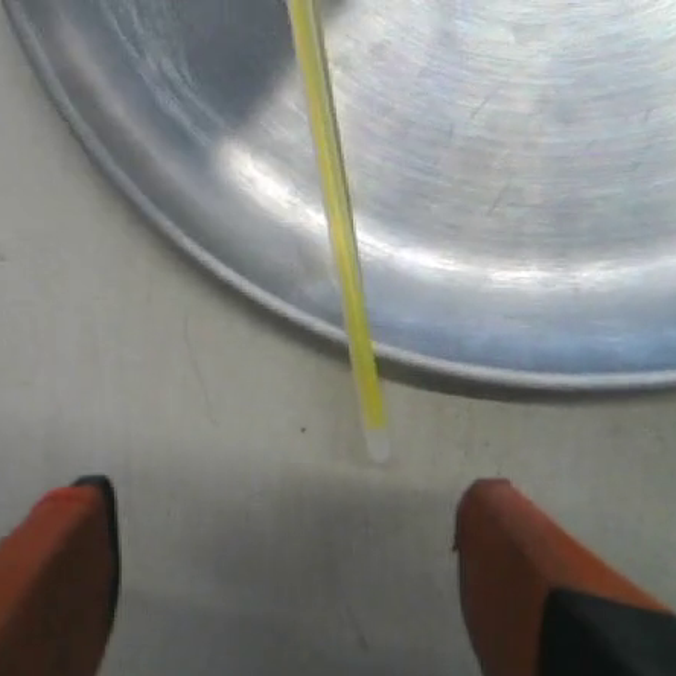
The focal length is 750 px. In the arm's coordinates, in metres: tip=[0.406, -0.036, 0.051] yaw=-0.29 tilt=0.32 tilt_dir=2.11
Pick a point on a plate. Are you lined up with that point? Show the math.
Plate: pixel (530, 227)
Spot straight below the gripper: (352, 430)
Offset right in the image ≈ 0.038 m
Offset up in the image ≈ 0.048 m
Image right, in the arm's axes = (cos(yaw), sin(yaw)) = (cos(-0.29), sin(-0.29)) = (0.958, -0.286)
Image up, in the arm's axes = (-sin(yaw), cos(yaw)) = (0.286, 0.958)
Move = offset right * image right + offset up * image up = 0.038 * (0.958, -0.286) + 0.048 * (0.286, 0.958) = (0.050, 0.035) m
Target = tip + move = (0.406, -0.036) + (0.050, 0.035) = (0.456, -0.001) m
Distance to move = sqrt(0.050^2 + 0.035^2) = 0.061 m
Lined up (within 0.02 m)? 0.061 >= 0.02, so no
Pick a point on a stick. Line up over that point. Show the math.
Stick: pixel (335, 227)
Spot straight below the gripper: (352, 430)
Offset right in the image ≈ -0.005 m
Offset up in the image ≈ 0.048 m
Image right, in the arm's axes = (cos(yaw), sin(yaw)) = (cos(-0.29), sin(-0.29)) = (0.958, -0.286)
Image up, in the arm's axes = (-sin(yaw), cos(yaw)) = (0.286, 0.958)
Move = offset right * image right + offset up * image up = -0.005 * (0.958, -0.286) + 0.048 * (0.286, 0.958) = (0.009, 0.047) m
Target = tip + move = (0.406, -0.036) + (0.009, 0.047) = (0.415, 0.011) m
Distance to move = sqrt(0.009^2 + 0.047^2) = 0.048 m
Lined up already (within 0.02 m)? 0.048 >= 0.02, so no
